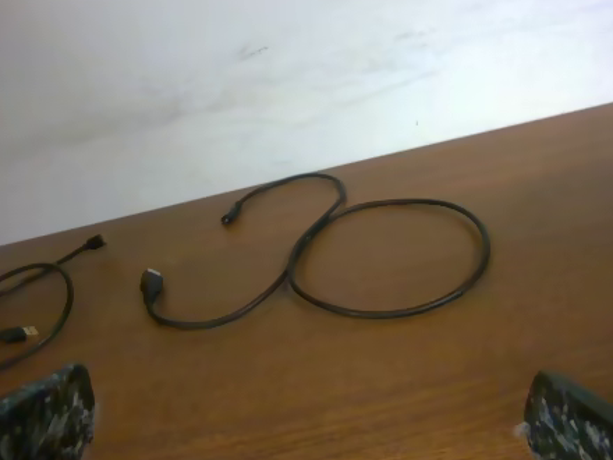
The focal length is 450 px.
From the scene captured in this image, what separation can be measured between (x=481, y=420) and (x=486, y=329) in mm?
74

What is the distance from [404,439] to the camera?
262mm

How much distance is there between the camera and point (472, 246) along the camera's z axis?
15.78 inches

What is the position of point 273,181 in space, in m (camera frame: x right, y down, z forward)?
(-0.044, -0.066, 0.623)

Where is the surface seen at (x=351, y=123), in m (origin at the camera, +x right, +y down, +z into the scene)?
(0.060, -0.140, 0.593)

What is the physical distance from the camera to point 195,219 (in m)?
0.587

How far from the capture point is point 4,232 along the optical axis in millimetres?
656

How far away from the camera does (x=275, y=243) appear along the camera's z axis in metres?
0.488

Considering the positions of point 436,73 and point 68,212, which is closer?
point 436,73

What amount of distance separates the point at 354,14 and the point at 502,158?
0.243 meters

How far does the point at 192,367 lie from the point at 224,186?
1.056 feet

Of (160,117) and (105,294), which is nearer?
(105,294)

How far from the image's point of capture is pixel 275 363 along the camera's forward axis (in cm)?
34.0

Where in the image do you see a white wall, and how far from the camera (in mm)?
(289, 63), 554 mm

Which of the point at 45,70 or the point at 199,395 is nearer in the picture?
the point at 199,395

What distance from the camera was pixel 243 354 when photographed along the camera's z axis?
1.168 ft

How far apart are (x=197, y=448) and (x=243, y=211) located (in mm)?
325

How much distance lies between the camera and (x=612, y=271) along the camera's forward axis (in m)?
0.334
